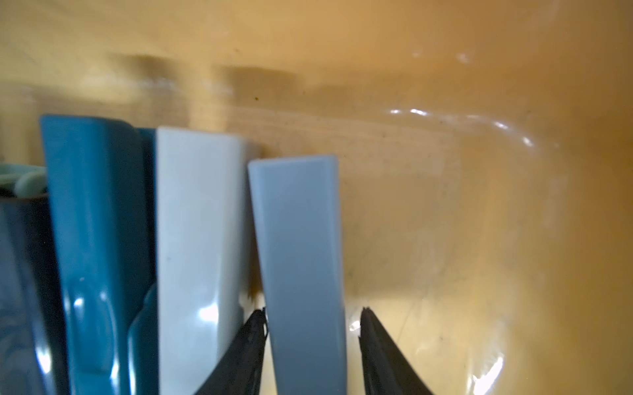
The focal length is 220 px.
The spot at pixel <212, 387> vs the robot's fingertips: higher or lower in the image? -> lower
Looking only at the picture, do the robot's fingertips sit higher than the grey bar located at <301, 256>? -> no
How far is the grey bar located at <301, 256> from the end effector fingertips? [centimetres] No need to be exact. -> 4 centimetres
